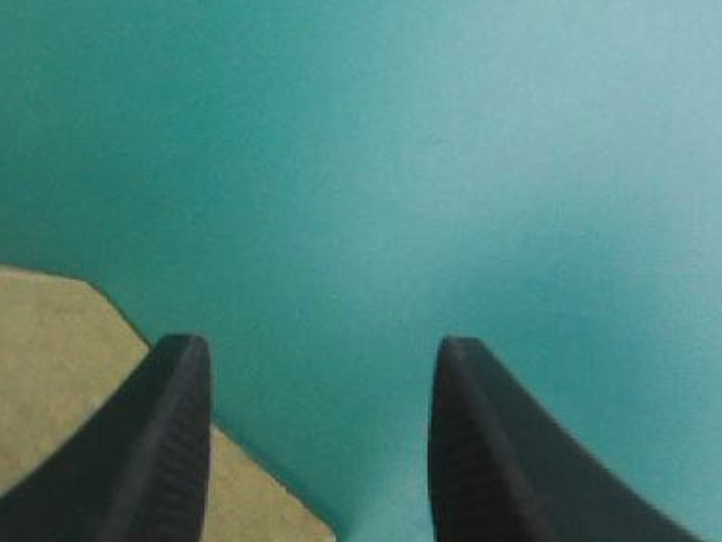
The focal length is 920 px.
Relative to the camera, pixel (437, 308) sits at a depth of 0.246 m.
The distance from pixel (479, 327) to pixel (287, 462) is 0.063 m.
Pixel (287, 462) has a depth from the camera of 0.256 m.
The camera is separated from pixel (479, 327) by 0.244 m.
The distance between the lens and pixel (374, 537) is 0.252 m.
